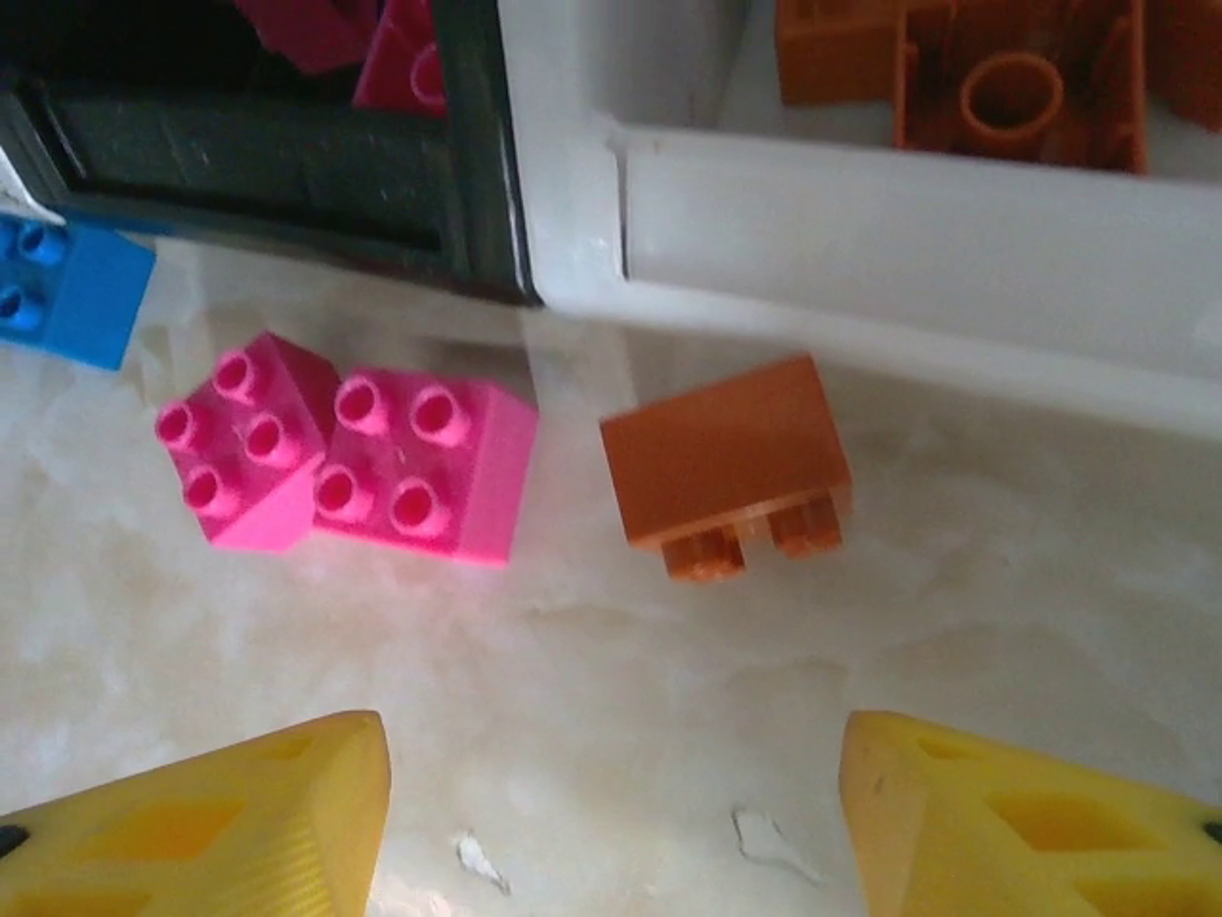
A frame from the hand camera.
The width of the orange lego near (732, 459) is 1.2 in.
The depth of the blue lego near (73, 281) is 6.8 in.
